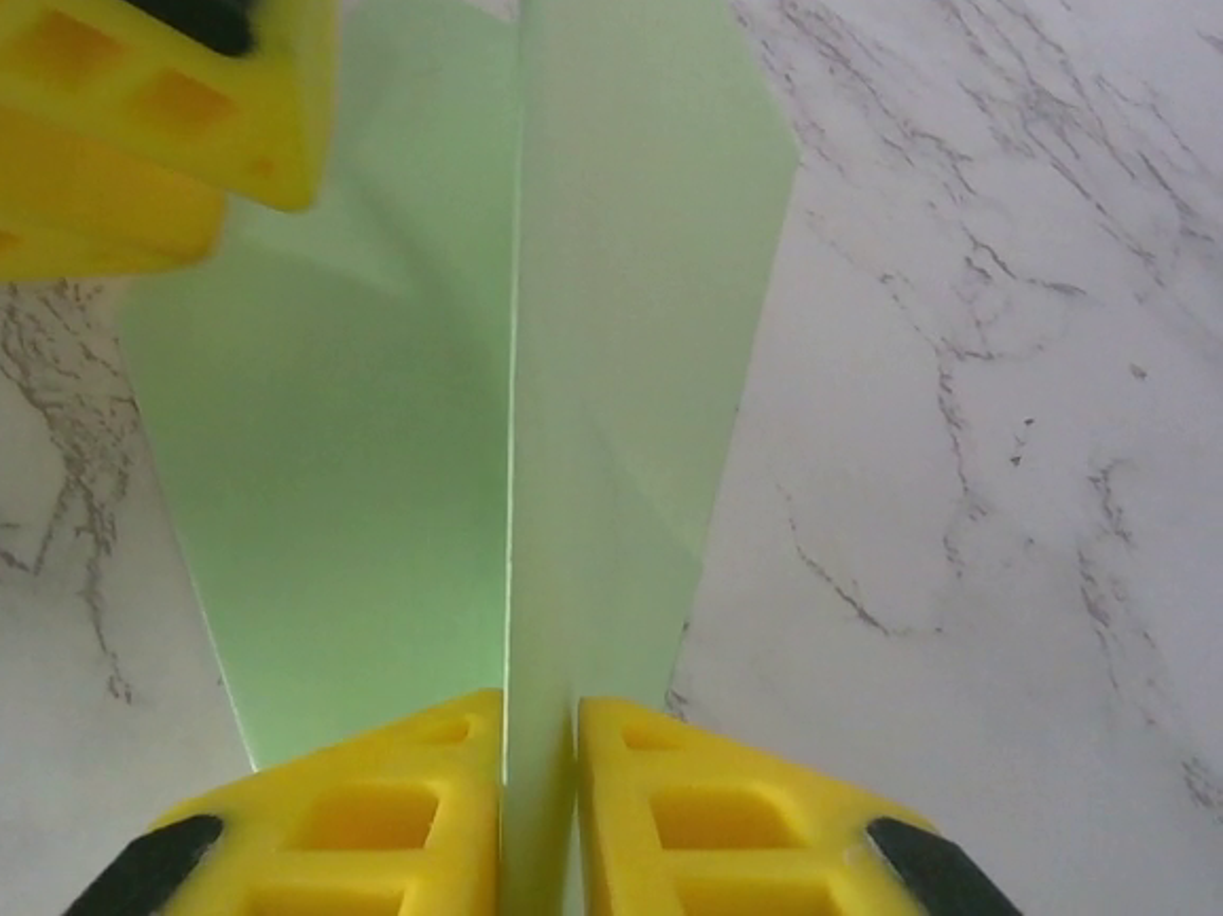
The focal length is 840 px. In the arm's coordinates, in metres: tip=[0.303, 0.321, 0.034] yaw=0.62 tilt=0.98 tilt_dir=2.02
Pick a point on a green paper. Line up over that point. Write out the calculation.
Green paper: at (656, 142)
Where the gripper would land: (515, 761)
Gap right in the picture ≈ 0.025 m
Gap up in the picture ≈ 0.118 m
Picture right, in the arm's axes = (cos(yaw), sin(yaw)) = (cos(0.62), sin(0.62)) = (0.814, 0.581)
Picture up, in the arm's axes = (-sin(yaw), cos(yaw)) = (-0.581, 0.814)
Move = gap right × picture right + gap up × picture up = 0.025 × (0.814, 0.581) + 0.118 × (-0.581, 0.814) = (-0.048, 0.111) m
Target = tip + move = (0.303, 0.321) + (-0.048, 0.111) = (0.255, 0.432) m
Length of the move = √((-0.048)² + 0.111²) = 0.121 m
Lined up before the move (within 0.02 m)? 0.121 ≥ 0.02, so no
